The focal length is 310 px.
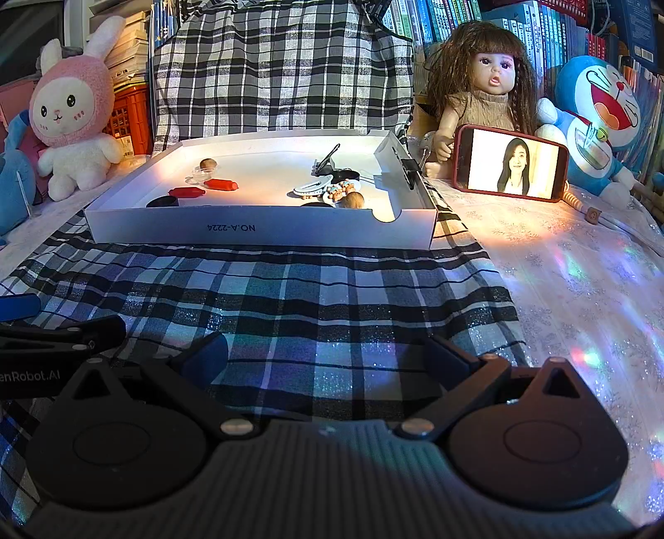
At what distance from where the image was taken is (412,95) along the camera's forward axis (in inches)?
14.56

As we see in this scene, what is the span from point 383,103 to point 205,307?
1.169 ft

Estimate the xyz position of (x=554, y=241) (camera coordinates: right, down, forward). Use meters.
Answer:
(0.218, -0.022, 0.241)

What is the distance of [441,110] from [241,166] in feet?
0.924

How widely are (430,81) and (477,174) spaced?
170mm

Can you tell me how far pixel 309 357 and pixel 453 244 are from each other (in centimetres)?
14.4

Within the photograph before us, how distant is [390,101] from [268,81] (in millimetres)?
174

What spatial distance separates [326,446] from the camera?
0.156 feet

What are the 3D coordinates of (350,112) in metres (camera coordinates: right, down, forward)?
(0.030, -0.208, 0.388)

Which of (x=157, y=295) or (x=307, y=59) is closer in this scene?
(x=157, y=295)

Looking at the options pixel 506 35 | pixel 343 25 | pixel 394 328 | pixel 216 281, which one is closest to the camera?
pixel 394 328

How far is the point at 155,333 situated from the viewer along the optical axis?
0.507 ft

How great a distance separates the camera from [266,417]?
0.121 meters

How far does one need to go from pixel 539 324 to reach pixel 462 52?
33.7cm

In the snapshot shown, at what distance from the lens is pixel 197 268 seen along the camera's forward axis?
20.0cm

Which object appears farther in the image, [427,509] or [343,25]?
[343,25]

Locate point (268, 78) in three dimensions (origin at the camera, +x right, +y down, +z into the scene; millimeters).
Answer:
(-87, -266, 381)

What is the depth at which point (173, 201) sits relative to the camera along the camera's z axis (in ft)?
0.903

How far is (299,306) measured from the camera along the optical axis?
177 millimetres

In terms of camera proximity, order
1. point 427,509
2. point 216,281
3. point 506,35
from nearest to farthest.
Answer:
1. point 427,509
2. point 216,281
3. point 506,35

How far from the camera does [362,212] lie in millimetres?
206

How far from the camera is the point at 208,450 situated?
0.046 meters

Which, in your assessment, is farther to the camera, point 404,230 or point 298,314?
point 404,230
